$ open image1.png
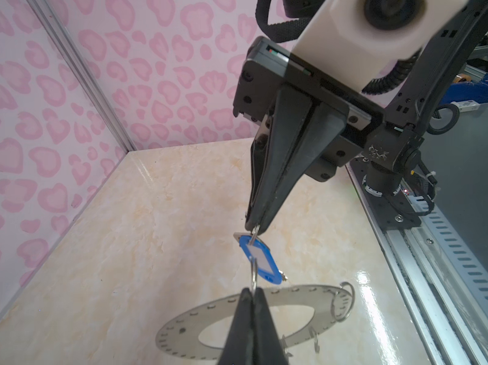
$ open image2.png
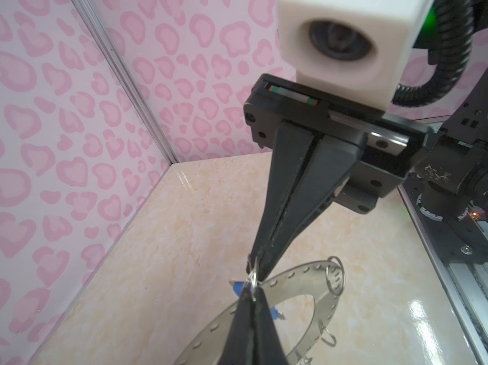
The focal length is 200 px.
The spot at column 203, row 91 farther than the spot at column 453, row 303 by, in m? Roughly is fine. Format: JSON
{"answer_m": 0.39}
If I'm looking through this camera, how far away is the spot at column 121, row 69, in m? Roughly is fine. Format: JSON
{"answer_m": 0.65}
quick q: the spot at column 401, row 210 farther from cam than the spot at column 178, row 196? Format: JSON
{"answer": false}
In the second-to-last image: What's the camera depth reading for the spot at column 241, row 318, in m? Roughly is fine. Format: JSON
{"answer_m": 0.07}
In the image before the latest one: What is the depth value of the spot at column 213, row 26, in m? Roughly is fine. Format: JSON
{"answer_m": 0.55}
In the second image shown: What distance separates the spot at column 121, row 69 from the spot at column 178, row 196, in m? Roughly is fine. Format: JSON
{"answer_m": 0.41}
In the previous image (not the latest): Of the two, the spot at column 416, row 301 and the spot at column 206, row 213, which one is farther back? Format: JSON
{"answer": "spot at column 206, row 213"}
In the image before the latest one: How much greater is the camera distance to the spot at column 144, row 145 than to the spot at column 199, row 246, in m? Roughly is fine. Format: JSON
{"answer_m": 0.38}
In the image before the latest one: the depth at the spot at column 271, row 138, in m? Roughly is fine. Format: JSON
{"answer_m": 0.12}
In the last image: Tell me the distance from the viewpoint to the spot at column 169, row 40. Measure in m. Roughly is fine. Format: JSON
{"answer_m": 0.60}
